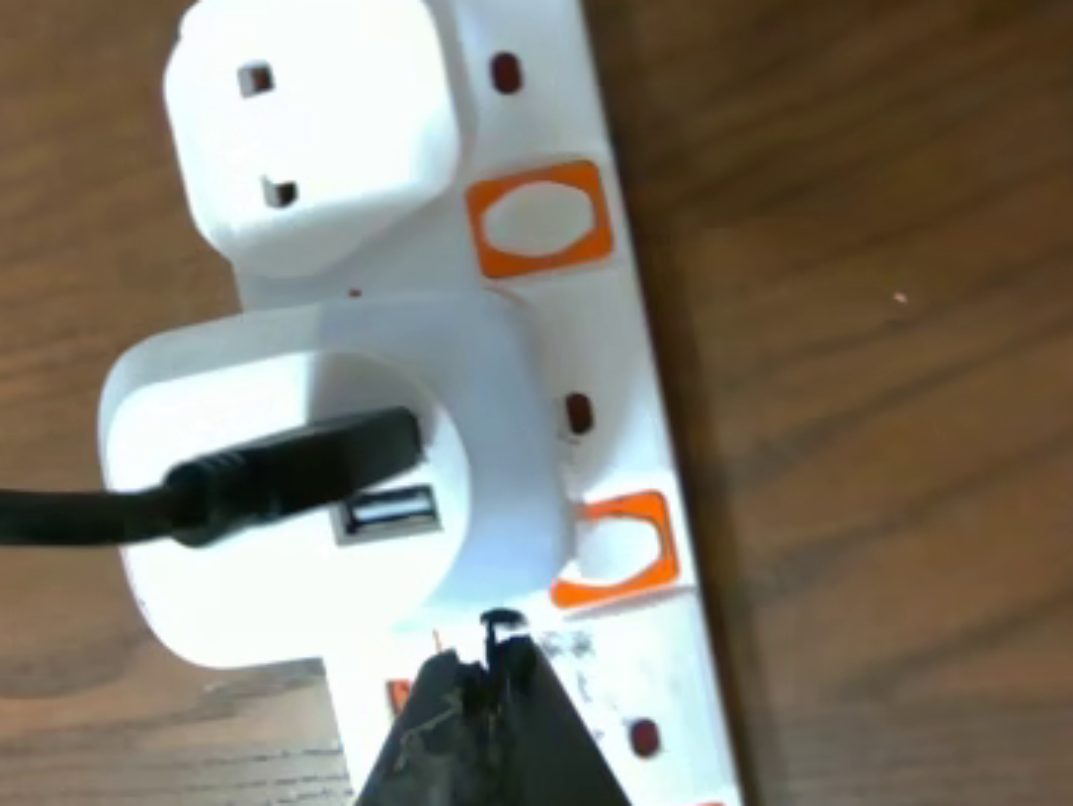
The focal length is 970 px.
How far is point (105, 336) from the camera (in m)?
0.199
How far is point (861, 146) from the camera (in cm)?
16.1
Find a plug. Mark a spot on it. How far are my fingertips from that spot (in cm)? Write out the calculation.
Where the fingertips would meet: at (445, 731), depth: about 9.5 cm
Plug: at (315, 105), depth: about 15.3 cm
Forward = object depth - fingertip depth = 15.3 - 9.5 = 5.8 cm
Right of the fingertips: about -2.1 cm
Down from the fingertips: about -7.8 cm
Distance = sqrt(forward^2 + right^2 + down^2) = sqrt(5.8^2 + (-2.1)^2 + (-7.8)^2) = 9.9 cm
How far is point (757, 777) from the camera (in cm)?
17.7
